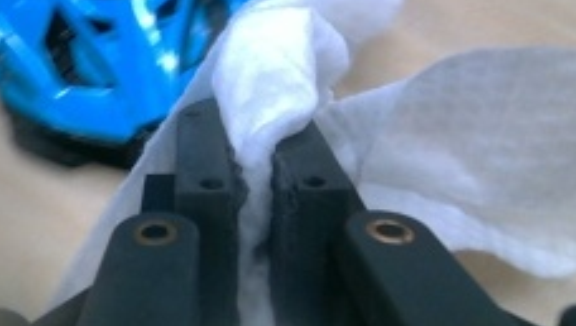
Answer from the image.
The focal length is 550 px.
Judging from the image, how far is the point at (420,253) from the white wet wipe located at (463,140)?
about 3.5 cm
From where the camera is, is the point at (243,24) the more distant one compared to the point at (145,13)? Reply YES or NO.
NO
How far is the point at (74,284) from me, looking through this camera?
about 9.1 cm
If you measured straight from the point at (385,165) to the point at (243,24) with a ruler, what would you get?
about 3.5 cm
